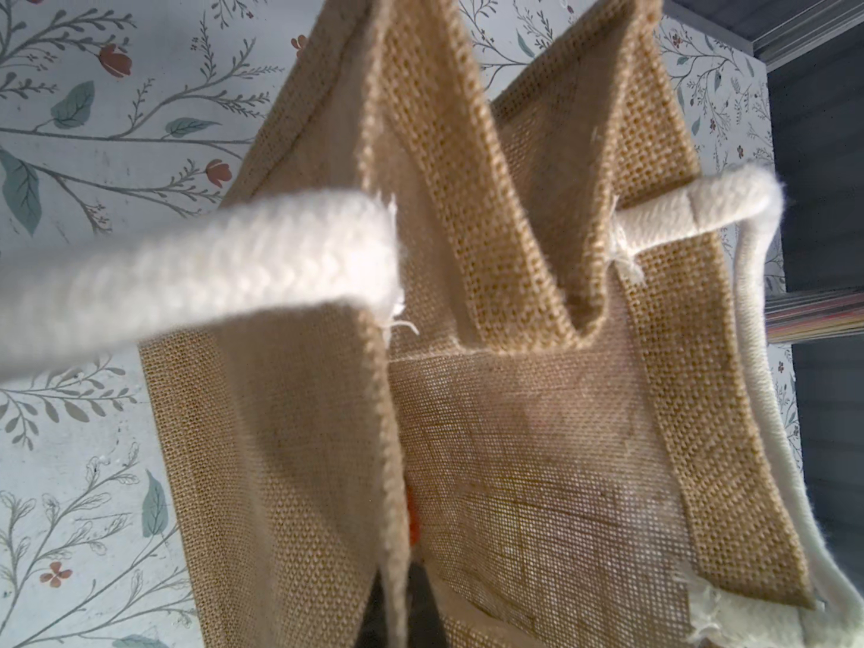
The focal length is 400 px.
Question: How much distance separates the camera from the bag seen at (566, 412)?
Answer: Estimated at 6.4 inches.

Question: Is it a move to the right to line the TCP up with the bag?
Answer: Yes.

